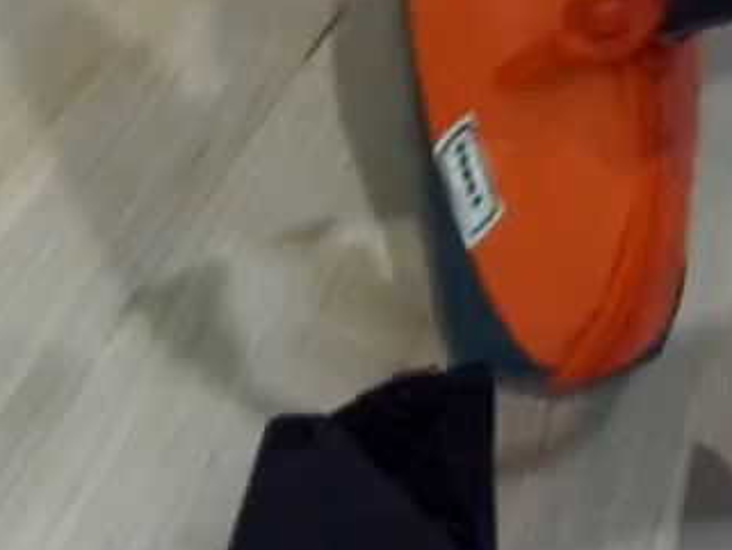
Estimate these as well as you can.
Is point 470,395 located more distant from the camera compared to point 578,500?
Nope.
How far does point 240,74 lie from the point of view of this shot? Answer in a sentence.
The picture puts point 240,74 at a depth of 12.6 inches.
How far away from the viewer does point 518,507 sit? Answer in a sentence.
The distance from the camera to point 518,507 comes out to 10.1 inches.
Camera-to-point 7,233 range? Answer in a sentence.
Looking through the camera, point 7,233 is about 11.0 inches away.
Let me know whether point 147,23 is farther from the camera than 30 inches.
Nope.
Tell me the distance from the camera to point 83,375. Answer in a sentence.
In camera coordinates, point 83,375 has a depth of 10.3 inches.
